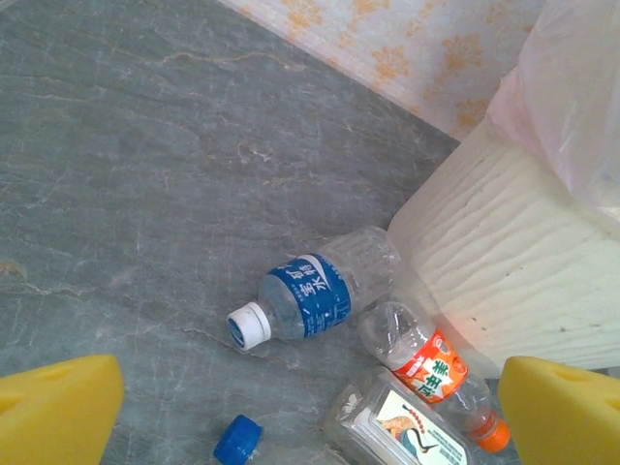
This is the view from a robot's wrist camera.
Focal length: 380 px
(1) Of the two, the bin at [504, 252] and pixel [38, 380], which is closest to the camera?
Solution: pixel [38, 380]
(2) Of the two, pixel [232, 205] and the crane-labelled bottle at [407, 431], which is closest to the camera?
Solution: the crane-labelled bottle at [407, 431]
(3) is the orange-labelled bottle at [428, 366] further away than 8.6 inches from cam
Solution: yes
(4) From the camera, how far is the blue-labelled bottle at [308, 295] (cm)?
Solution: ~28.5 centimetres
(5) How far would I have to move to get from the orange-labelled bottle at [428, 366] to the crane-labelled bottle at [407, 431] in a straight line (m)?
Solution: ~0.057 metres
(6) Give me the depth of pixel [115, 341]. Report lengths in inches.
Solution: ~10.9 inches
